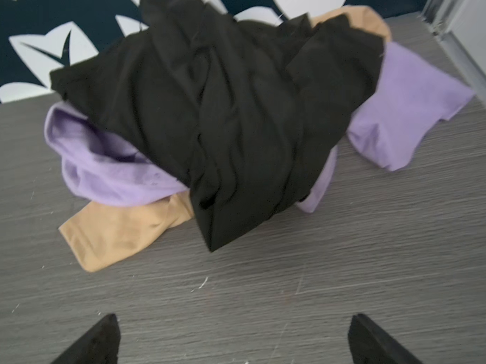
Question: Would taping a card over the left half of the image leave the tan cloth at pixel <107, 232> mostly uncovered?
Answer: no

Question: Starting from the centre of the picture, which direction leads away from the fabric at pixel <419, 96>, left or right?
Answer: left

